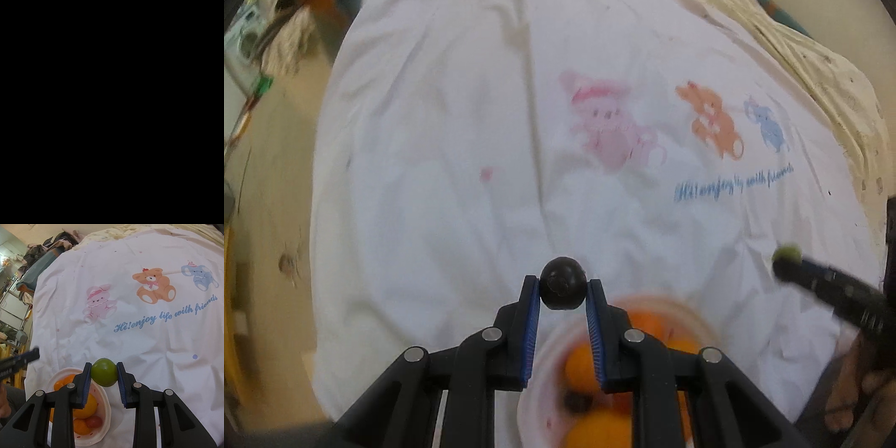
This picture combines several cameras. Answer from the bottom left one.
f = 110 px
- Report the point-to-point distance between the white cloth at pixel (143,336) and the green round fruit at pixel (104,372). Measure in m.
- 0.130 m.
- Which of these two is further from the camera: the white cloth at pixel (143,336), the pink rabbit at pixel (99,301)?
- The pink rabbit.
- Measured from the camera, is the green round fruit at pixel (104,372) farther than the red fruit at pixel (94,421)?
- No.
- Give an estimate of the distance between the pink rabbit at pixel (99,301) and the red fruit at pixel (94,421). Measure in m.
- 0.306 m.
- delta depth the spot at (111,336) vs the spot at (171,333) (m)?
- 0.054 m.
- What's the camera depth reading for the spot at (27,382) (m)?
- 0.272 m.
- Estimate the true distance between the spot at (111,336) and the spot at (171,333). Measure in m.
- 0.132 m.
